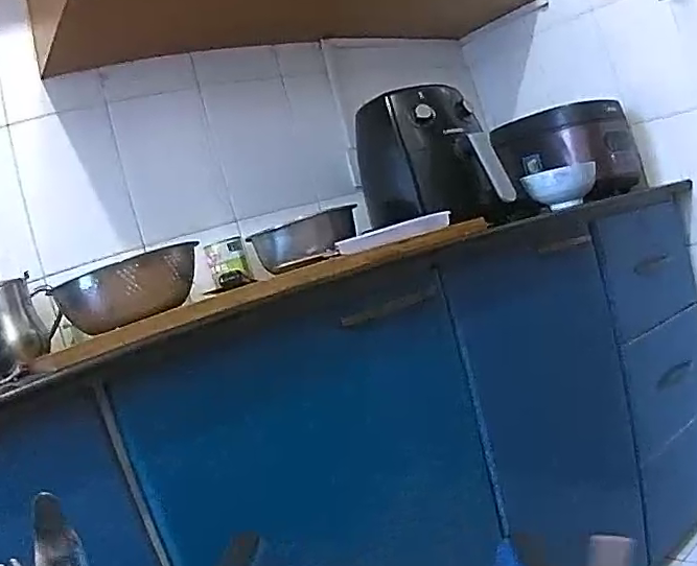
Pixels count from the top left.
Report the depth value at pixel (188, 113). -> Approx. 126 cm.
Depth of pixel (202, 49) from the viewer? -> Approx. 128 cm.
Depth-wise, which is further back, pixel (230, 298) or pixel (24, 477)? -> Pixel (230, 298).
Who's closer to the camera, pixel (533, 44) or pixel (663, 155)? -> Pixel (663, 155).
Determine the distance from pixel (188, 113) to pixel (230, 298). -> Approx. 71 cm.
